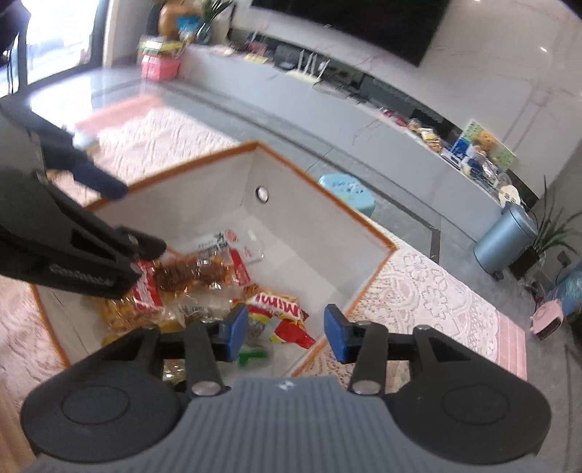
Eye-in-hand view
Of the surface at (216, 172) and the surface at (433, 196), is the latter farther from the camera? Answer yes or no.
yes
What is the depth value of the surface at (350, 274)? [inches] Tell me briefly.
Looking through the camera, the surface at (350, 274) is about 12.8 inches away.
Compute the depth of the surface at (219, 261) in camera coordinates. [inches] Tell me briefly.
The range from the camera to the surface at (219, 261) is 12.5 inches.
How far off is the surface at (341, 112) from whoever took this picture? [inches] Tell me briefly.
The depth of the surface at (341, 112) is 56.6 inches.
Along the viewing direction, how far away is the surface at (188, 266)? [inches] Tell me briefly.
The surface at (188, 266) lies at roughly 11.5 inches from the camera.
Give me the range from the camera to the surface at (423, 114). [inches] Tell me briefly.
From the viewpoint of this photo, the surface at (423, 114) is 57.4 inches away.
